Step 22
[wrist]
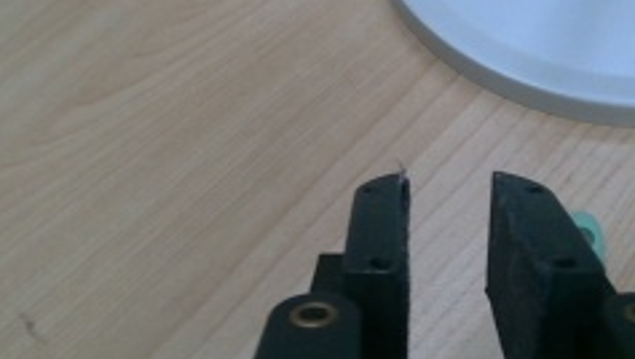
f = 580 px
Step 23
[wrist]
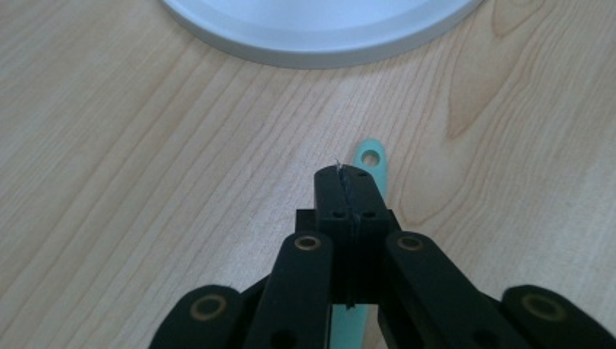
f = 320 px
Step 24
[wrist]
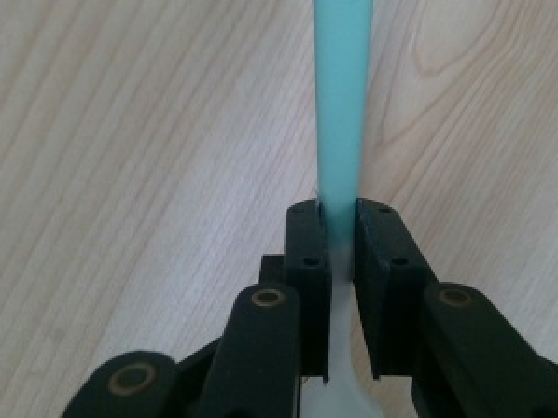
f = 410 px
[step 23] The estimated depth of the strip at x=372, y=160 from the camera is 13.6 centimetres.
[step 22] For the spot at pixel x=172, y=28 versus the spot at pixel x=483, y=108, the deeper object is the spot at pixel x=172, y=28.
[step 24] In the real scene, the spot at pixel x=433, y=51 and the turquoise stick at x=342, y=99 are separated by 7.4 centimetres, point to point.
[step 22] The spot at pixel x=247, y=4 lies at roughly 25.0 centimetres from the camera.
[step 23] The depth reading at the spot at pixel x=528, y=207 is 12.7 centimetres.
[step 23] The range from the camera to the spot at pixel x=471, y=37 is 14.7 centimetres.
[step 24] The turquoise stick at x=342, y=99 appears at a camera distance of 8.3 centimetres.
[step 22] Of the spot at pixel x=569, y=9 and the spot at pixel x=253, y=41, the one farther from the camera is the spot at pixel x=253, y=41.
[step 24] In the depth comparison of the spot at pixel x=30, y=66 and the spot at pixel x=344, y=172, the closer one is the spot at pixel x=344, y=172.
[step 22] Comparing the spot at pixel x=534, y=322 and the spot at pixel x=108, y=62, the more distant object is the spot at pixel x=108, y=62.
